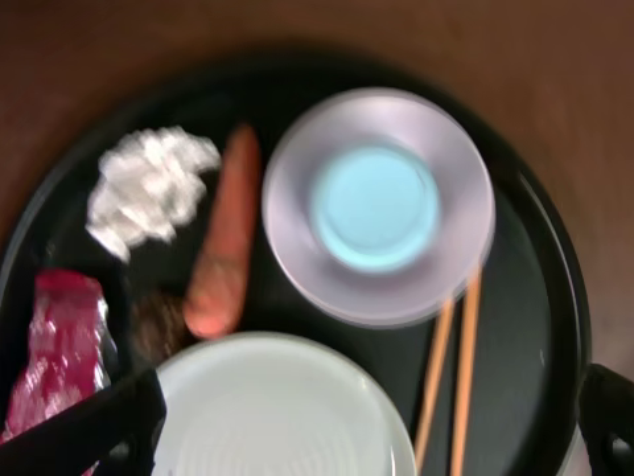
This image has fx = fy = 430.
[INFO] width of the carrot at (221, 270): 2.6 cm
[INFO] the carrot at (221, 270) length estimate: 12.2 cm
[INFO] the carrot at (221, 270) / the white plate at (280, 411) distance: 9.5 cm
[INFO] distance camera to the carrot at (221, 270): 24.7 cm
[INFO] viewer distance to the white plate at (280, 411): 26.4 cm
